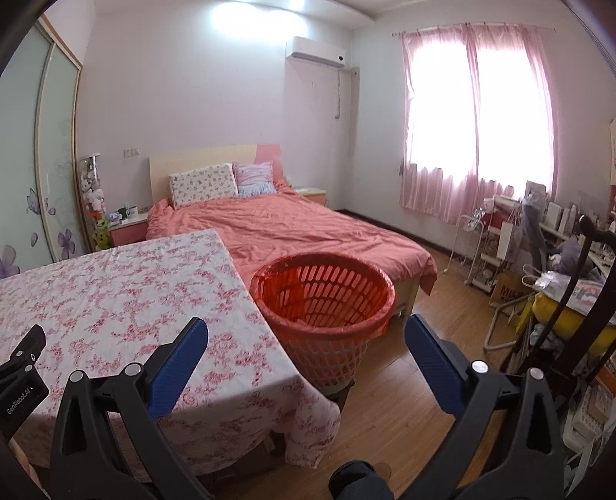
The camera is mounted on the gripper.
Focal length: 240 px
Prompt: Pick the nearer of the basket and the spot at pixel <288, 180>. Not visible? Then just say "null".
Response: That's the basket.

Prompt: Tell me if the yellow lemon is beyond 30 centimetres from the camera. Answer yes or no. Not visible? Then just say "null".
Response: null

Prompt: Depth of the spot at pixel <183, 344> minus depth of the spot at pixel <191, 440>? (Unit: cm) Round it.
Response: Close to -12 centimetres.

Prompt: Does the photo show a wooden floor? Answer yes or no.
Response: yes

